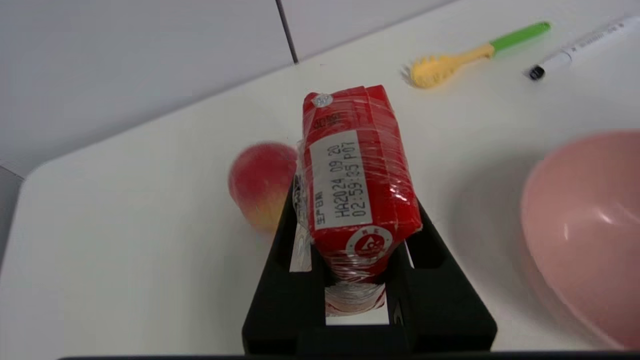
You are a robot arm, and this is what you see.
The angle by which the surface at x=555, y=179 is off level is 66°.
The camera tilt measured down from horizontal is 55°.
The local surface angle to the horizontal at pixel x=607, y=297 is 2°.
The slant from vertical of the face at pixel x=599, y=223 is 70°.
